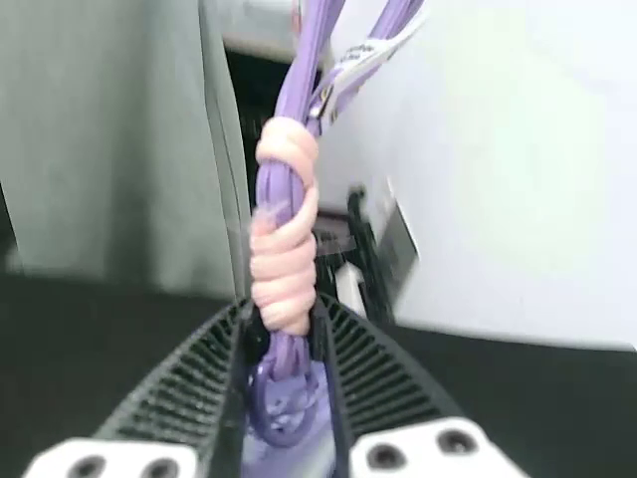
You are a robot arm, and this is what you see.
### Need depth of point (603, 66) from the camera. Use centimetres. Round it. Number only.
57

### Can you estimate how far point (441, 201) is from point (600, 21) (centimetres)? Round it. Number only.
42

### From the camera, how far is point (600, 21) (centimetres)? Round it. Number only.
57

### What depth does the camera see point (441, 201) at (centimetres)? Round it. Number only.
92

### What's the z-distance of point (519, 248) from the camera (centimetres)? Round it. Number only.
71

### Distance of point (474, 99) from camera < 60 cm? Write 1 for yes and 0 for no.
0

